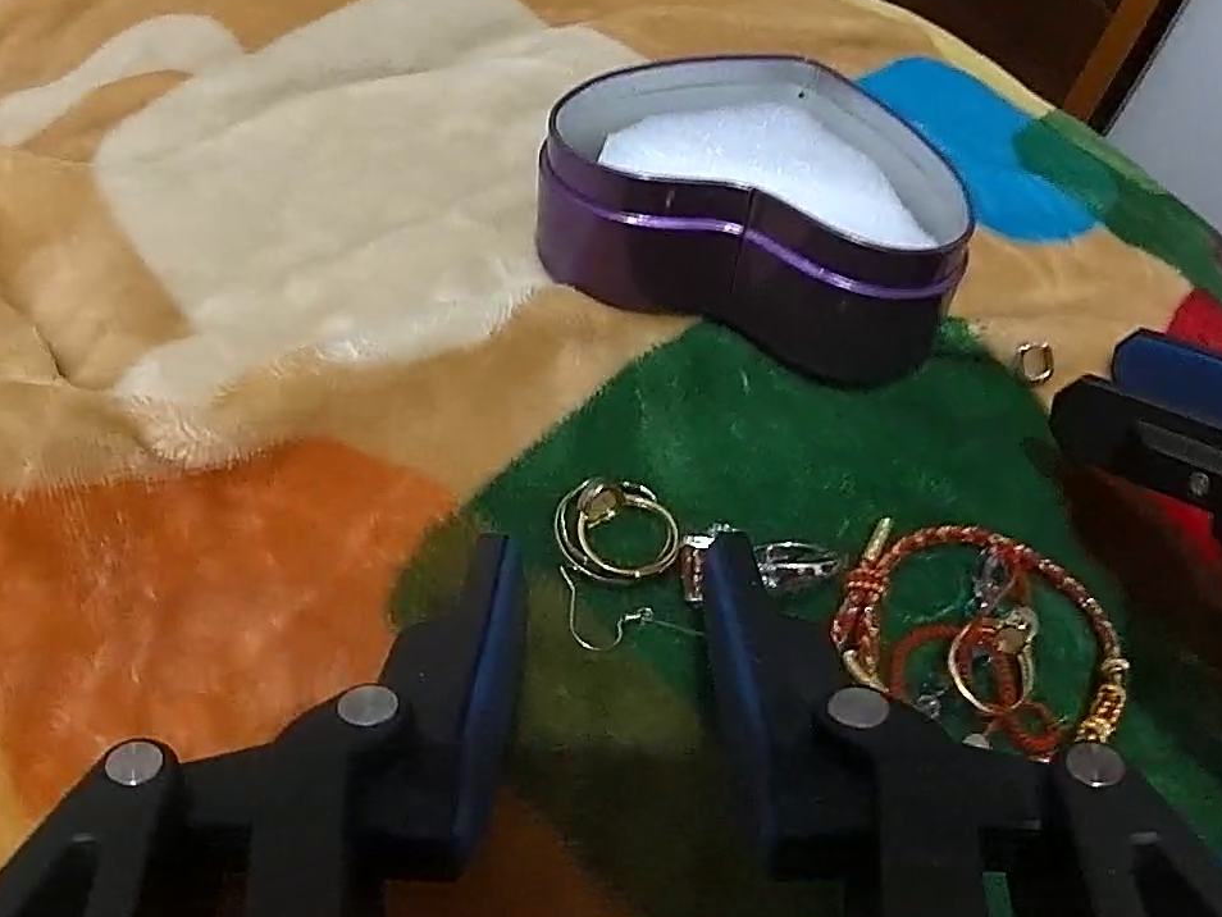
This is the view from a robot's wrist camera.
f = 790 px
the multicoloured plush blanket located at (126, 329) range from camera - 15.5 centimetres.
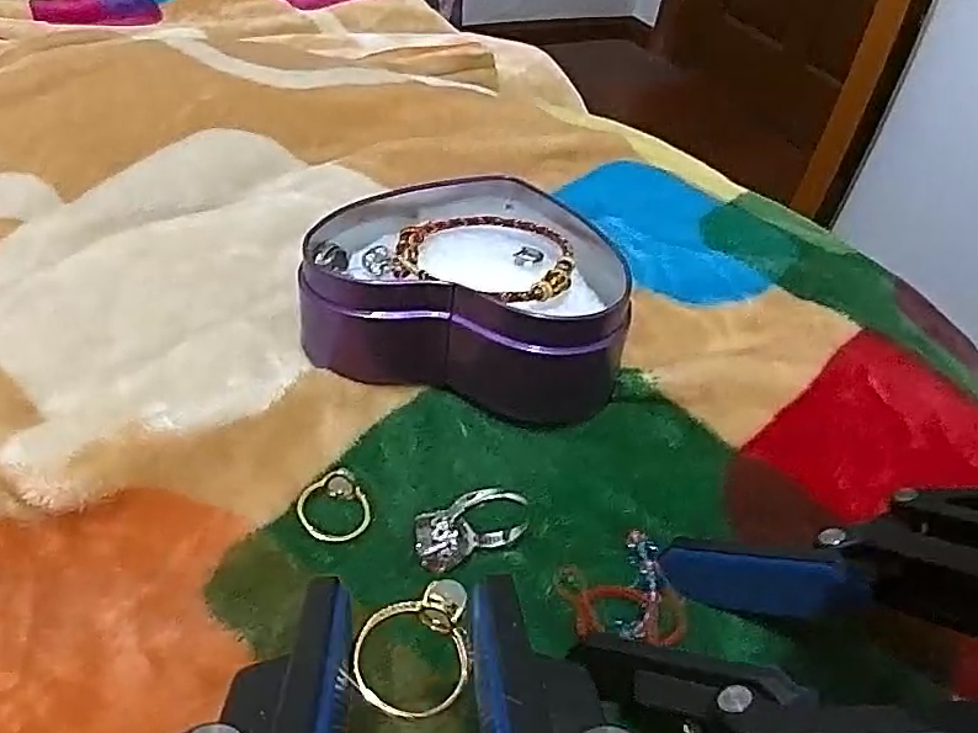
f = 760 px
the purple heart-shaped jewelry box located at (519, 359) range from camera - 20.4 centimetres.
